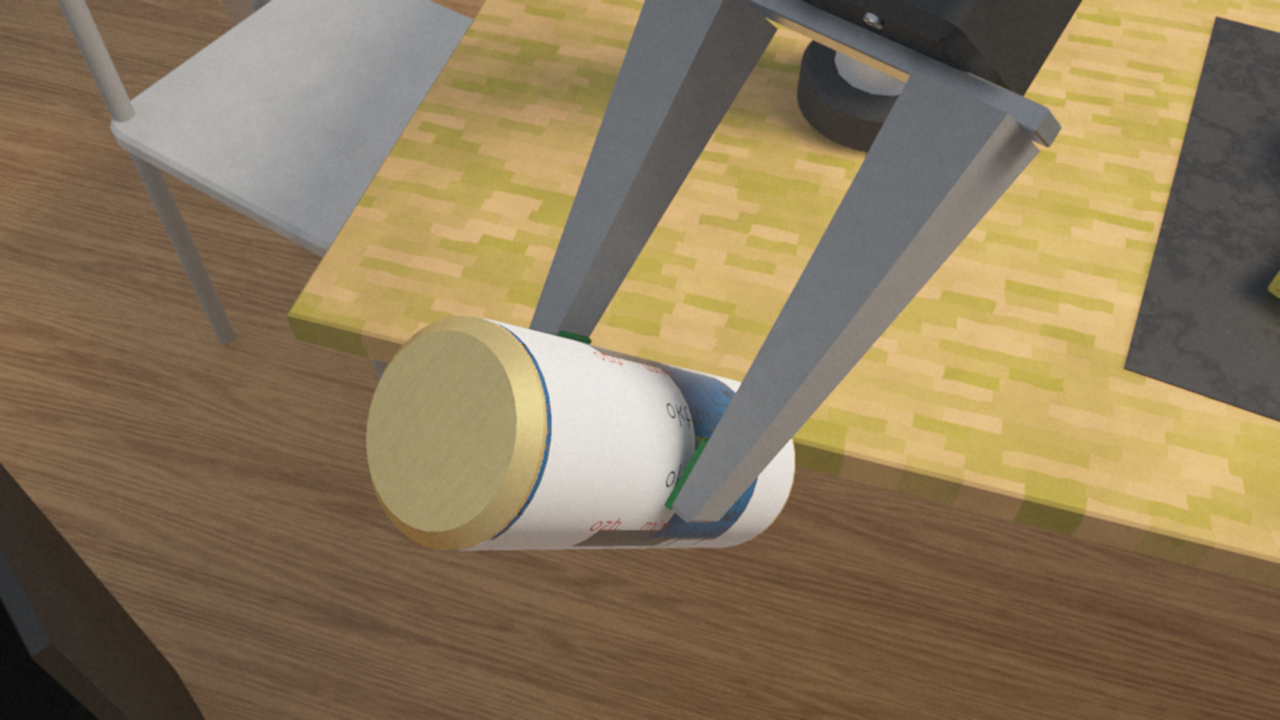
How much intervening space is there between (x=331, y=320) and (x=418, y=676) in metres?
0.901

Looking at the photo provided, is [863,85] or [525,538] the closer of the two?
[525,538]

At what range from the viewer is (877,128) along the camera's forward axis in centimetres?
76.0

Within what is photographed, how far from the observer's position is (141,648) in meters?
1.227

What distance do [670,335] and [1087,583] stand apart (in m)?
1.108

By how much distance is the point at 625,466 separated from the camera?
0.267 m

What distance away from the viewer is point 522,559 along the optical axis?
1.573m

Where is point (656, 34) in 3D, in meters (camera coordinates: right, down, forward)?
(0.004, -0.087, 0.300)

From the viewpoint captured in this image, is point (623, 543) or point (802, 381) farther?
point (623, 543)

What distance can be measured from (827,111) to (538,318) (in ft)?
1.662

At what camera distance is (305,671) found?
147.4cm

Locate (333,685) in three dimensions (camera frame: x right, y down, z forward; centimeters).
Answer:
(-39.9, 42.3, 146.3)

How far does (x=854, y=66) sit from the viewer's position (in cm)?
76.1

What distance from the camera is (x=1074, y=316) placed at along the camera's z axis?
2.282 feet

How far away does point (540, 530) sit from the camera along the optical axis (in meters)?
0.255

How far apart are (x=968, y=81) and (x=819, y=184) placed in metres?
0.511

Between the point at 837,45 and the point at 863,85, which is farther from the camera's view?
the point at 863,85

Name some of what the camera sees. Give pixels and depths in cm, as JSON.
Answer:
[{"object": "can", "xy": [548, 444], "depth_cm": 24.1}]
